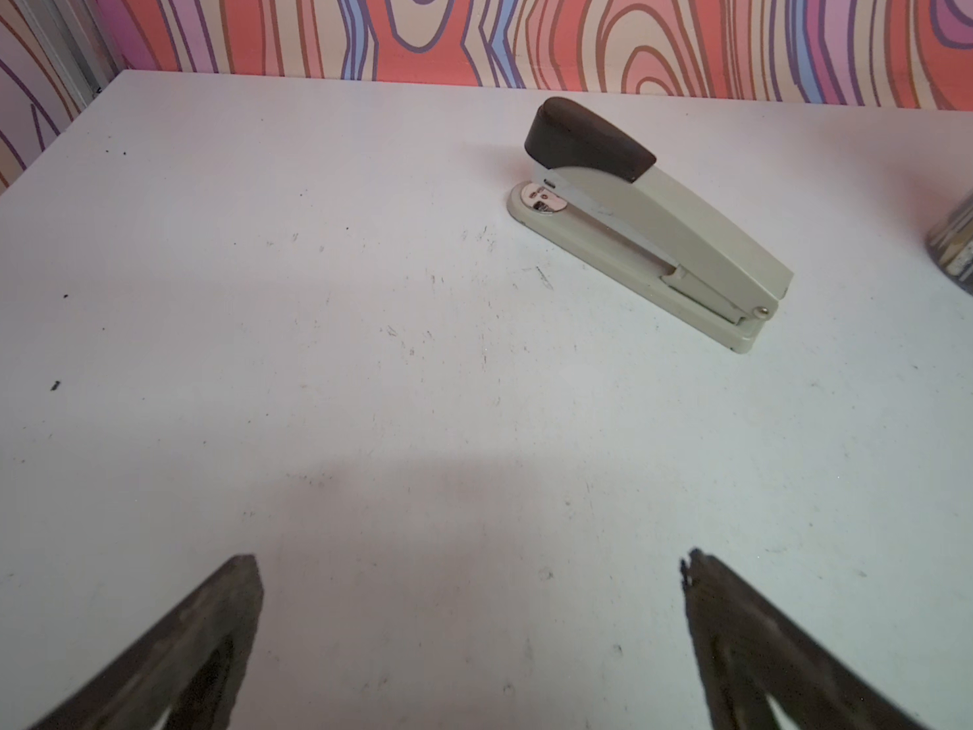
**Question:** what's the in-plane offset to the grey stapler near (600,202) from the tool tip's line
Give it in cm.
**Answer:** 6.6 centimetres right; 4.2 centimetres up

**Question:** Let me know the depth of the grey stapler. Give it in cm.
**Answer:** 22.3 centimetres

